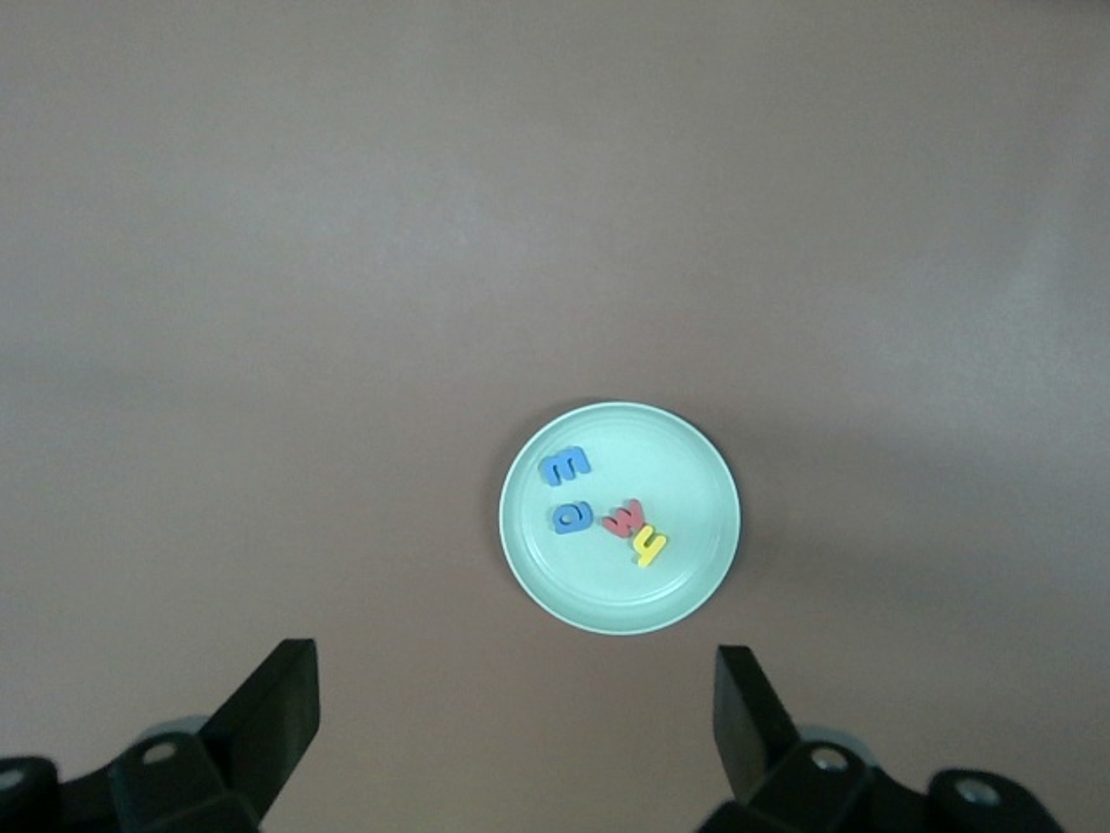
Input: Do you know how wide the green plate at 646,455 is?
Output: 19.9 cm
